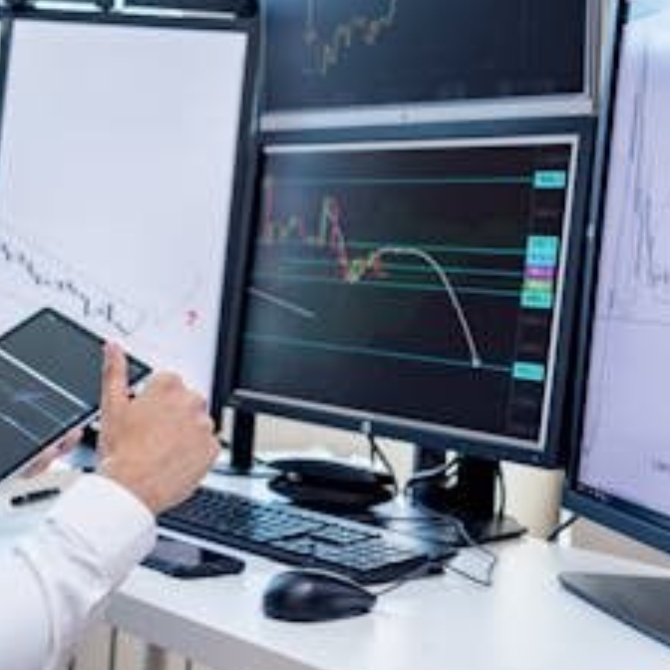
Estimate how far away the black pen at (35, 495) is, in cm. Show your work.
Edges: (9, 501), (61, 491)
True span parallel to the image plane ≈ 6.4 cm
Span in pixels = √((61 - 9)² + (501 - 491)²) = 53 px
Focal length ≈ 1410 px
Distance = focal length × true span / span in pixels = 1410 × 6.4 / 53 = 170.3 cm
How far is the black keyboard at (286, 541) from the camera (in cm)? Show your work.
Edges: (174, 506), (437, 571)
True span parallel to the image plane ≈ 27.3 cm
Span in pixels = √((437 - 174)² + (571 - 506)²) = 271 px
Distance = focal length × true span / span in pixels = 1410 × 27.3 / 271 = 142.0 cm
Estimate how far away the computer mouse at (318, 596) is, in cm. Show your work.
Edges: (262, 596), (376, 596)
True span parallel to the image plane ≈ 9.6 cm
Span in pixels = 376 - 262 = 114 px
Distance = focal length × true span / span in pixels = 1410 × 9.6 / 114 = 118.7 cm
